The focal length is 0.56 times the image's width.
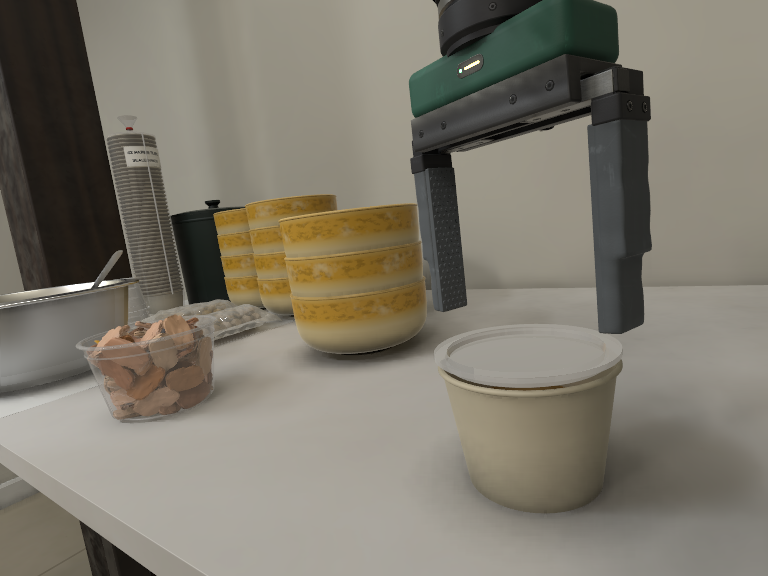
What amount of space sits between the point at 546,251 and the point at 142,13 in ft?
5.385

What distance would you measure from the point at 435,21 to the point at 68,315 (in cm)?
90.4

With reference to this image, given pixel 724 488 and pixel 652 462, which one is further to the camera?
pixel 652 462

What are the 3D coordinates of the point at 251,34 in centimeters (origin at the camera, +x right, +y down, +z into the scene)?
(-38.7, -74.1, 129.8)

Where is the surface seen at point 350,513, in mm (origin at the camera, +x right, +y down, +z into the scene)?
(-20, 134, 264)

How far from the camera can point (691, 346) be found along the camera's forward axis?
0.472 m

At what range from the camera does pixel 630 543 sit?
0.216 meters

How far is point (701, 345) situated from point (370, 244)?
1.228 ft

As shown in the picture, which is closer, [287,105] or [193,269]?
[193,269]

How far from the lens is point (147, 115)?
66.42 inches

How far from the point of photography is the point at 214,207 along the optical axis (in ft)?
3.988

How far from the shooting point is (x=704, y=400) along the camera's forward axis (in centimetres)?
35.0

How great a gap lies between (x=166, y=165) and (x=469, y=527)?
1.778 m

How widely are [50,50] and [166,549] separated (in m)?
1.128

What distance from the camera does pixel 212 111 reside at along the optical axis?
146.3 cm

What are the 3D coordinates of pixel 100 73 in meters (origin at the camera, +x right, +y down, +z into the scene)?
(-1.167, -0.883, 1.829)

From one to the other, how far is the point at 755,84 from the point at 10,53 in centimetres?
136.0

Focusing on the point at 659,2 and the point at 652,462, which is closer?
the point at 652,462

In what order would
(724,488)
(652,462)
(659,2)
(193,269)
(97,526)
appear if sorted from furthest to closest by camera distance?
(193,269) → (659,2) → (97,526) → (652,462) → (724,488)

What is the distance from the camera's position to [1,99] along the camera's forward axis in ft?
2.981

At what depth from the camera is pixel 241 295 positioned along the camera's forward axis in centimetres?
102.3

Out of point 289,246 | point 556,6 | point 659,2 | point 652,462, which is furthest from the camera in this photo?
point 659,2

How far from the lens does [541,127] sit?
0.826ft
